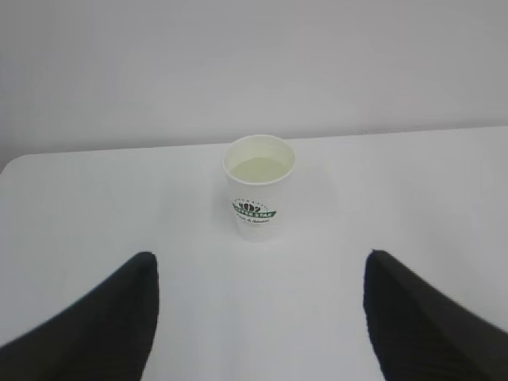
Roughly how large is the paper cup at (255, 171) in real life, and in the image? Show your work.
Physical size ≈ 12.9 cm
Opposite edges: (243, 237), (263, 135)
Size in pixels = √((263 - 243)² + (237 - 135)²) = 104 px
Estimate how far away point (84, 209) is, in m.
0.534
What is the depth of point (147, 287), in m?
0.104
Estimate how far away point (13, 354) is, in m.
0.068
